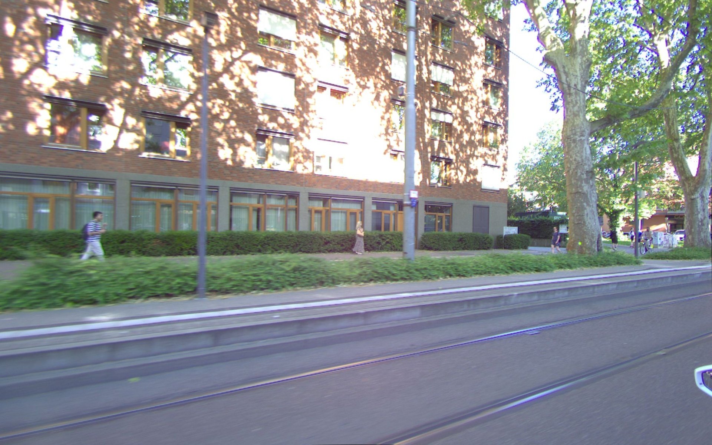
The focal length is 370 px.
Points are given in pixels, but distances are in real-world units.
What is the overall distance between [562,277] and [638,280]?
7.78 ft

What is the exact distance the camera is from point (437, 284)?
7.43m

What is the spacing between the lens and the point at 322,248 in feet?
60.3

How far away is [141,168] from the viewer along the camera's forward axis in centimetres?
1587

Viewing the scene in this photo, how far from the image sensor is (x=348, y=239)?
62.5 feet

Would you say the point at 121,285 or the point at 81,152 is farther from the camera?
the point at 81,152

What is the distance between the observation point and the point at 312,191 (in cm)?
2003

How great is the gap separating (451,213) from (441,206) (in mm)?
951

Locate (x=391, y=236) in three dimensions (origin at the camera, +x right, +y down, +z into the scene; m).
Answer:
(1.83, 0.58, 20.43)

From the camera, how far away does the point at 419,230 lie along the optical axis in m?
23.9

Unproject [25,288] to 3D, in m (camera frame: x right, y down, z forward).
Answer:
(-4.83, 0.88, 5.30)

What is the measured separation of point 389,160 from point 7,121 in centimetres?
1797

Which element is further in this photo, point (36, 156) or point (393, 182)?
point (393, 182)

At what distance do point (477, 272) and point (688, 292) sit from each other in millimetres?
4889

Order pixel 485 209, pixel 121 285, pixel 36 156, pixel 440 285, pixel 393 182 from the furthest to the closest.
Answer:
pixel 485 209 > pixel 393 182 > pixel 36 156 > pixel 440 285 > pixel 121 285

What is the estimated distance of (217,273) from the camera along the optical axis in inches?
267

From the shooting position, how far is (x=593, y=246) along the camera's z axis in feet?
43.7

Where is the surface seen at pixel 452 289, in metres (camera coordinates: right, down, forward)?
(1.76, 1.17, 6.86)

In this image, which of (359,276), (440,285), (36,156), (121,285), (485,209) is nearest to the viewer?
(121,285)

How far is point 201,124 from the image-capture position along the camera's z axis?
20.1 feet

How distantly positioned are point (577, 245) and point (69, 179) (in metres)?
20.0

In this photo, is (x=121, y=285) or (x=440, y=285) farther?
(x=440, y=285)

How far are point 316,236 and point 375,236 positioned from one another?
376cm
